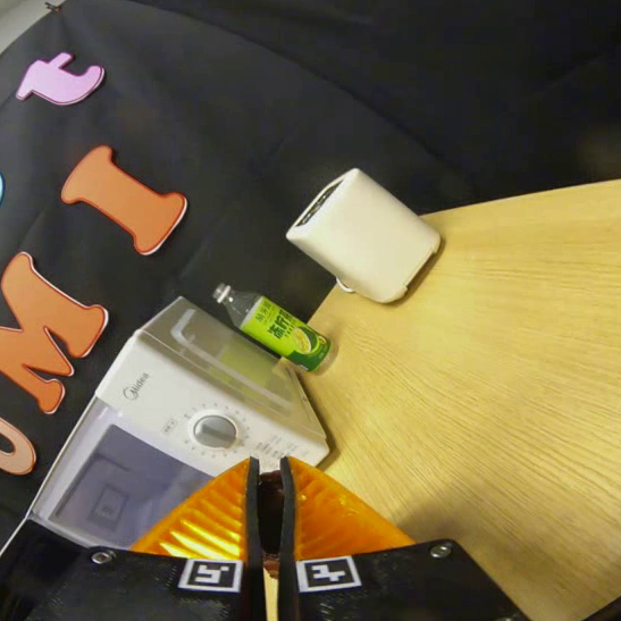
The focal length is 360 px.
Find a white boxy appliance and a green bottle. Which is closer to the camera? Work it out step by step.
White boxy appliance: pixel (364, 235), depth ≈ 39.4 cm
Green bottle: pixel (279, 329), depth ≈ 50.1 cm
Comparison: 39.4 < 50.1
Answer: white boxy appliance
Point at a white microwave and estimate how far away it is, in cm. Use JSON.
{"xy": [206, 414], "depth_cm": 30.1}
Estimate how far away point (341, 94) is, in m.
0.703
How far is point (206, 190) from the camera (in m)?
0.716
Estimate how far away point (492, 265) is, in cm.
32.5
